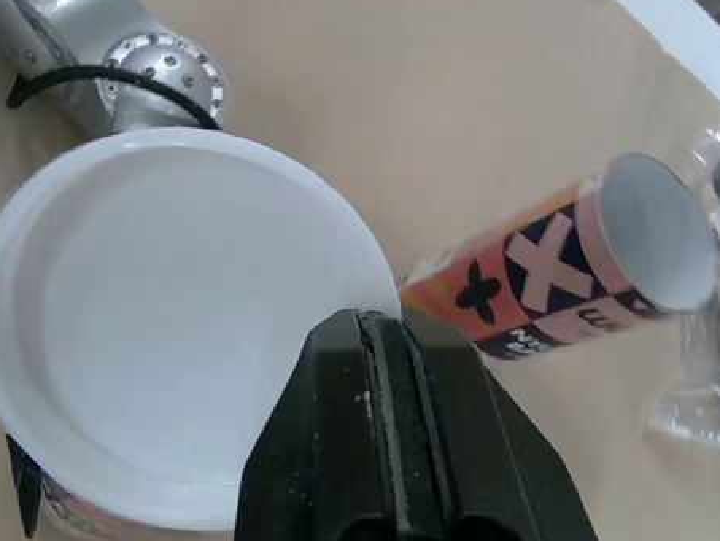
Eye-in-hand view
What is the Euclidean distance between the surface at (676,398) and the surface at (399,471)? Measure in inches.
around 16.9in

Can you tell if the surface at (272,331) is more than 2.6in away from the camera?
yep

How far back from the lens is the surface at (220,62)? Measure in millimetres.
around 336mm

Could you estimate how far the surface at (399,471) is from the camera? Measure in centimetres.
around 6.2cm

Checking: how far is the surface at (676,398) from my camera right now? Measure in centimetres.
around 43.0cm

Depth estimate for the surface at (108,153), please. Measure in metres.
around 0.093m

